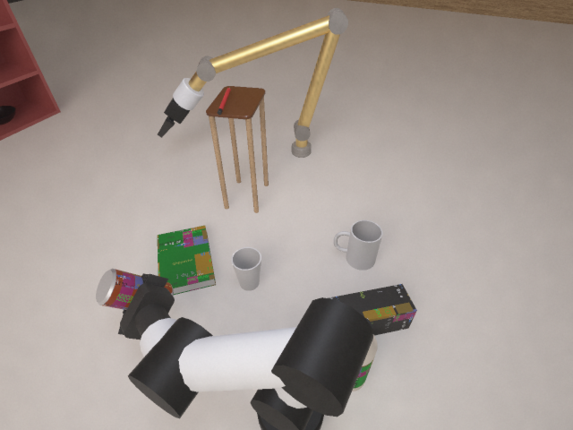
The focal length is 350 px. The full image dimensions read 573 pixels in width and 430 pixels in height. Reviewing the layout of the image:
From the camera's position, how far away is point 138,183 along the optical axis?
3.613 ft

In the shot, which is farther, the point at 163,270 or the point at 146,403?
the point at 163,270

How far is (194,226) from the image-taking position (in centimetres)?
95.8

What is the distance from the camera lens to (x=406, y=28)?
231.8 cm

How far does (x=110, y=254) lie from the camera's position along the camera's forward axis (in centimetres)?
88.4

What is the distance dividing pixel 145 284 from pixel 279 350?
0.31m

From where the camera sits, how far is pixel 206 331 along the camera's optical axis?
48.7cm

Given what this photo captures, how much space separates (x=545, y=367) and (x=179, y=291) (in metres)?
0.77

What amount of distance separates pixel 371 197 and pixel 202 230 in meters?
0.50

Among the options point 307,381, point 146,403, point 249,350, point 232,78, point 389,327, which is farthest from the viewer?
point 232,78

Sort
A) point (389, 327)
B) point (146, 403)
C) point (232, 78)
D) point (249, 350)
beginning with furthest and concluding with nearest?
1. point (232, 78)
2. point (389, 327)
3. point (146, 403)
4. point (249, 350)

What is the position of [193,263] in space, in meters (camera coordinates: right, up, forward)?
(-0.222, -0.117, 0.830)

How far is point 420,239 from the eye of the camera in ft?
3.01

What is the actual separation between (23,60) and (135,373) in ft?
4.74

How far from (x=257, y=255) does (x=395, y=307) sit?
311mm

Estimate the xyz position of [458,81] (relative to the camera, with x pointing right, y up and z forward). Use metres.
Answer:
(0.835, 0.648, 1.674)

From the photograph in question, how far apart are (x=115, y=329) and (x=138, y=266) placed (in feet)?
0.55

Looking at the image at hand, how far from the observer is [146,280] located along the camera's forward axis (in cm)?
60.7

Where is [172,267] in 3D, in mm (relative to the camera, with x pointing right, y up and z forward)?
(-272, -125, 823)

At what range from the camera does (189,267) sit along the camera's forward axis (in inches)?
32.37

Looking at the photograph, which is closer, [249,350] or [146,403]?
[249,350]

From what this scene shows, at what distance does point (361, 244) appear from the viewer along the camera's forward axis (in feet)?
2.58
